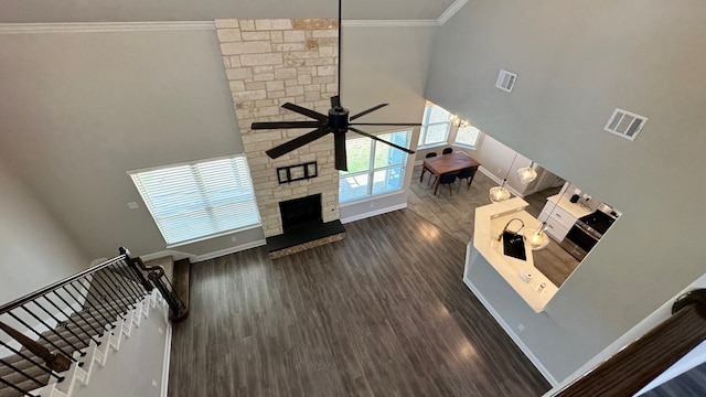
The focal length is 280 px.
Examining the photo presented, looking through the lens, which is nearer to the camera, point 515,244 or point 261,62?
point 261,62

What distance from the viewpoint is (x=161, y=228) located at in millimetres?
5520

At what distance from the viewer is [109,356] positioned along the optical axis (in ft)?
10.1

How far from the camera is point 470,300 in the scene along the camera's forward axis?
5645 mm

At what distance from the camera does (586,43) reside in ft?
10.6

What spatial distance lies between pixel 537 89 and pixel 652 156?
1.55m

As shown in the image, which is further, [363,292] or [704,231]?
[363,292]

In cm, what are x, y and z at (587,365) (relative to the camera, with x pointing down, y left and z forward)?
(125, -176, 210)

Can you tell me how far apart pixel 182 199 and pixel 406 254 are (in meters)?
4.86

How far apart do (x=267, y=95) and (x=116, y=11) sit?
6.74ft

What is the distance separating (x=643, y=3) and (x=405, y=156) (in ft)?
15.3

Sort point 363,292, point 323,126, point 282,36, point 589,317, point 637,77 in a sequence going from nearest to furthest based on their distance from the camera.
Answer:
point 323,126, point 637,77, point 589,317, point 282,36, point 363,292

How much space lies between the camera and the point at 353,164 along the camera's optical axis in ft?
22.2

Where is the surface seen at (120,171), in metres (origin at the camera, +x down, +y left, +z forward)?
(-0.45, 3.84, 4.64)

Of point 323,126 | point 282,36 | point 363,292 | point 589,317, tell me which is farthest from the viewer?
point 363,292

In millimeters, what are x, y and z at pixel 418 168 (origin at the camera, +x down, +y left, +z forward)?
(-1064, -2302, 9836)

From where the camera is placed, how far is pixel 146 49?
3.92 meters

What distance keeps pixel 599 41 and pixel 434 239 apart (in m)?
4.82

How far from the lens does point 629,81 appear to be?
9.64 feet

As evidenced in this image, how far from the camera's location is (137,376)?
355cm

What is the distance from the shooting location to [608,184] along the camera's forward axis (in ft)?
10.6

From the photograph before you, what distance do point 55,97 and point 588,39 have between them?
22.3 ft

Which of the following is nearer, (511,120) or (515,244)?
(511,120)
